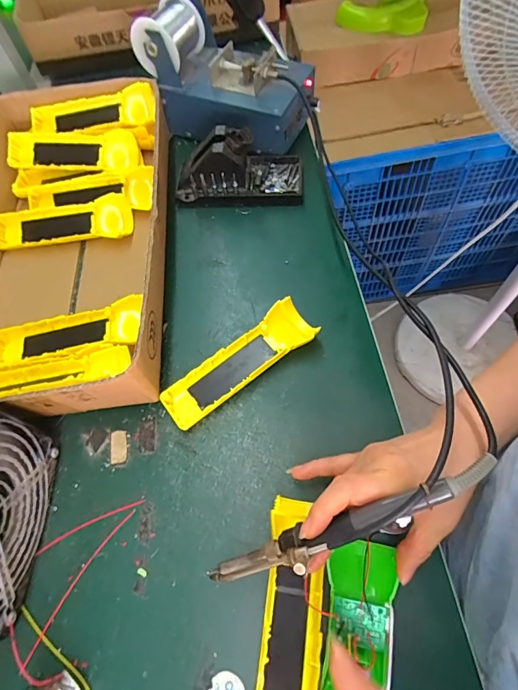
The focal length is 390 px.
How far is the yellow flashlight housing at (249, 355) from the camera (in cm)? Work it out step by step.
Edges: (171, 418), (300, 315)
Physical span ≈ 16.2 cm
Span in the image = √((300 − 171)² + (418 − 315)²) = 165 px
Depth = focal length × physical span ÷ span in the image = 390 × 16.2 ÷ 165 = 38.3 cm
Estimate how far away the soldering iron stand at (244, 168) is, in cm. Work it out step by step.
Edges: (180, 172), (302, 170)
Physical span ≈ 15.2 cm
Span in the image = √((302 − 180)² + (172 − 170)²) = 122 px
Depth = focal length × physical span ÷ span in the image = 390 × 15.2 ÷ 122 = 48.6 cm
